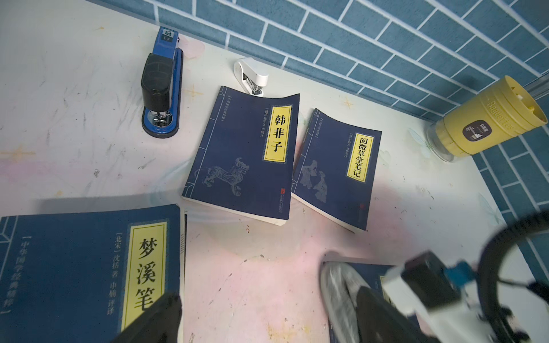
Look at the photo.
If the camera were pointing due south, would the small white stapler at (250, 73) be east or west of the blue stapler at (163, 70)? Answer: west
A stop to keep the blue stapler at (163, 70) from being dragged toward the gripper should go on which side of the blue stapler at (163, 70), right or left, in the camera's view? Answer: right
